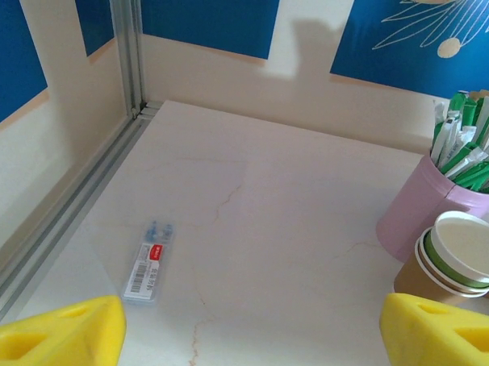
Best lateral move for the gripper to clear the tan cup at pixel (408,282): left.
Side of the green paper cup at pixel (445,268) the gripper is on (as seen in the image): left
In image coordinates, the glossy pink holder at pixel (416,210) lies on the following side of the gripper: right.
